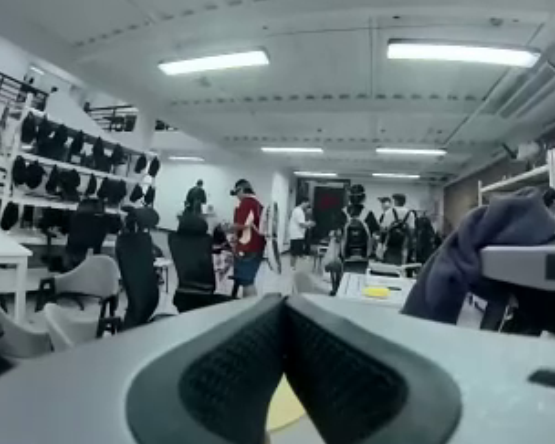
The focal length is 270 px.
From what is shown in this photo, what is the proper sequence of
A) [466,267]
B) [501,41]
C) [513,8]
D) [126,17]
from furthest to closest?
[126,17]
[501,41]
[513,8]
[466,267]

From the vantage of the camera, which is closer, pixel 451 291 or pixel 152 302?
pixel 451 291

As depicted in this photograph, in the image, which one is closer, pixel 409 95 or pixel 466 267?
pixel 466 267

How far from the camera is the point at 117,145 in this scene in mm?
3113

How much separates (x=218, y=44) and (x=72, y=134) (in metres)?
1.900

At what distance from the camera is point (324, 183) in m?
4.974

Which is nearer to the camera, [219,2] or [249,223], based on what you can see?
[219,2]

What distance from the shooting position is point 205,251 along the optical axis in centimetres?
258.0

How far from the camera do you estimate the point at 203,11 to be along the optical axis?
1.966 m

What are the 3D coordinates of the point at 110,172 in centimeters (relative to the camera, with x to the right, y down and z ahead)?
(-214.6, -55.6, 320.0)

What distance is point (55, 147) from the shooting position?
7.853ft

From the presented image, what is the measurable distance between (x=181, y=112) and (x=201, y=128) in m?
0.451

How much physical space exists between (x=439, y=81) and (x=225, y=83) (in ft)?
9.305

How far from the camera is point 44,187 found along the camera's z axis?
2.328m

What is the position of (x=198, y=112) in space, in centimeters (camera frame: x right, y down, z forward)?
(-134.7, -179.1, 424.5)

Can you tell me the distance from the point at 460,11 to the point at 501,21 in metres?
0.627

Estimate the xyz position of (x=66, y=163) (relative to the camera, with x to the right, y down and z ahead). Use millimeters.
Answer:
(-2258, -523, 2497)

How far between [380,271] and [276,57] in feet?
7.939

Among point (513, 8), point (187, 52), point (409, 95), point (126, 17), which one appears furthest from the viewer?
point (409, 95)

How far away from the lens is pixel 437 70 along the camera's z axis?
2.497 metres

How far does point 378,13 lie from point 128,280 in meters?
2.413

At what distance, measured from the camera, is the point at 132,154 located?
3516 millimetres

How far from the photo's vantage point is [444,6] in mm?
1363
